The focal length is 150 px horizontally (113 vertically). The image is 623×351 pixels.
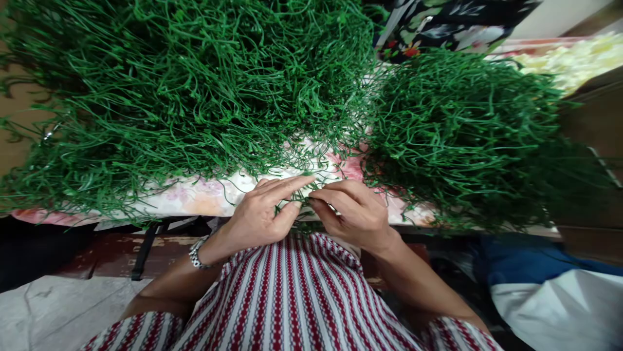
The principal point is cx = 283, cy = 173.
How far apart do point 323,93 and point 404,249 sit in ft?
1.091

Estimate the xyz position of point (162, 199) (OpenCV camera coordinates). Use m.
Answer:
(-0.232, 0.067, 0.295)

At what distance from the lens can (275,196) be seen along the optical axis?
0.159 m

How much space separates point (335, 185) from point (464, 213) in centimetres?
28.2

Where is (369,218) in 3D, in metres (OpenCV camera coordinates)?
(0.081, 0.057, 0.144)

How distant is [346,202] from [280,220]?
2.76 inches

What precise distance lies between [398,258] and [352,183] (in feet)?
0.459

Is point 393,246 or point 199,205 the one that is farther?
point 199,205

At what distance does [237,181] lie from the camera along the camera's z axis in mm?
301

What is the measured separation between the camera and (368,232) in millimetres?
149

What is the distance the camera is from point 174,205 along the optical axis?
11.40 inches

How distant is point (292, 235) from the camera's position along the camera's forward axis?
0.348 m

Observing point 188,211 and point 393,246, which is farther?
point 188,211

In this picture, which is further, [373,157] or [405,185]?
[373,157]

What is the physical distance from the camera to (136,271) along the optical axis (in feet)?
1.662

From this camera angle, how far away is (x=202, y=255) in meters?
0.184

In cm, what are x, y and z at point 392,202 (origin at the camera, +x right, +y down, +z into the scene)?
(19.6, 7.1, 27.4)

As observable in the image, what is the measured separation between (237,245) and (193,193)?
0.192 m

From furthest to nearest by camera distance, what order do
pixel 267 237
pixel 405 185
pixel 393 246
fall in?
pixel 405 185, pixel 393 246, pixel 267 237

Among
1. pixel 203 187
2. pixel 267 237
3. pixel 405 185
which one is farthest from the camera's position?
pixel 203 187

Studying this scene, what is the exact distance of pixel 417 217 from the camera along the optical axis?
263mm

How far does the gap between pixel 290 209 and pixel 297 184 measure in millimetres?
38

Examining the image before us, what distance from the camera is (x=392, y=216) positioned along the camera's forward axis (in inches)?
10.40
